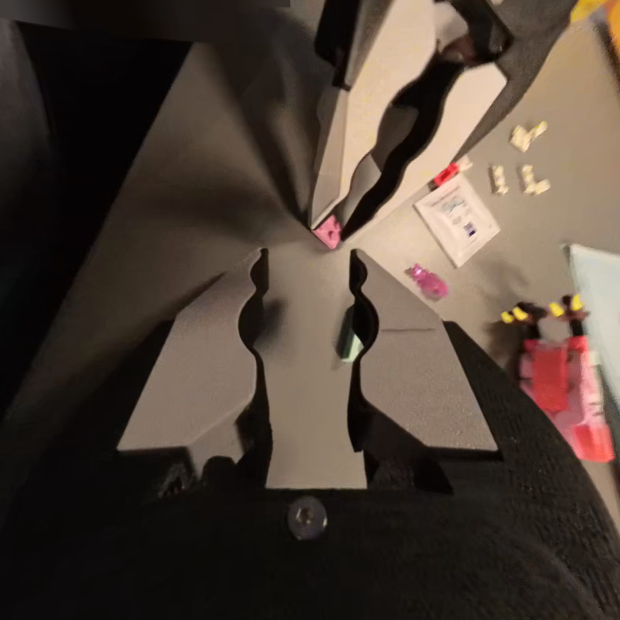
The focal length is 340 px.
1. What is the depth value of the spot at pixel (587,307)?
26.0 centimetres
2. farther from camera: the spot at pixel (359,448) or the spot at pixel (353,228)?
the spot at pixel (353,228)
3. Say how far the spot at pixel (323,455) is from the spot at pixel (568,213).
28.8 centimetres
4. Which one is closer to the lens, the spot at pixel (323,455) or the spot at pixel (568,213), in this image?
the spot at pixel (323,455)
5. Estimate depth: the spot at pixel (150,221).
14.9 centimetres
